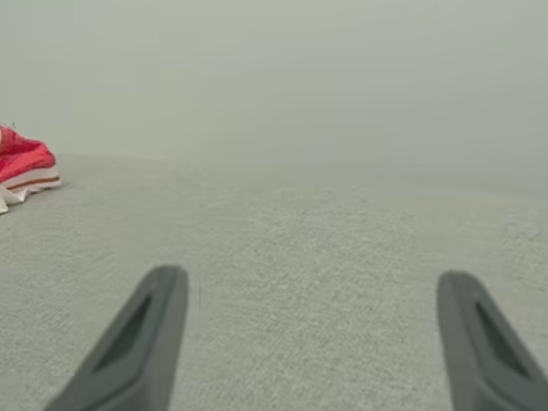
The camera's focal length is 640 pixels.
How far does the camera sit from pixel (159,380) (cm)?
Maybe 8.7 cm.
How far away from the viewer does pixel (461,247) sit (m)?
I'd estimate 0.311 m.
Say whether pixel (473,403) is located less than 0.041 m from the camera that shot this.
no
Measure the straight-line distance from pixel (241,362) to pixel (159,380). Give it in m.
I get 0.173 m.
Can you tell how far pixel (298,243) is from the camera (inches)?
Depth: 13.4 in.
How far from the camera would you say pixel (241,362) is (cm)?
It's roughly 25.5 cm from the lens.
